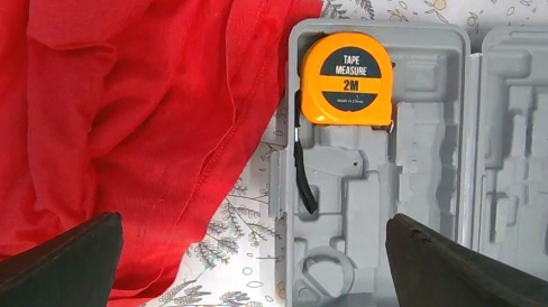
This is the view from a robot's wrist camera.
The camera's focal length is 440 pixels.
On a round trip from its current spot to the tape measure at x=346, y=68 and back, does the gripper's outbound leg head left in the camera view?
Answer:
no
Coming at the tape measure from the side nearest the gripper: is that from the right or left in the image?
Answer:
left
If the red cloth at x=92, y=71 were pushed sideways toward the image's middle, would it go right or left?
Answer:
right
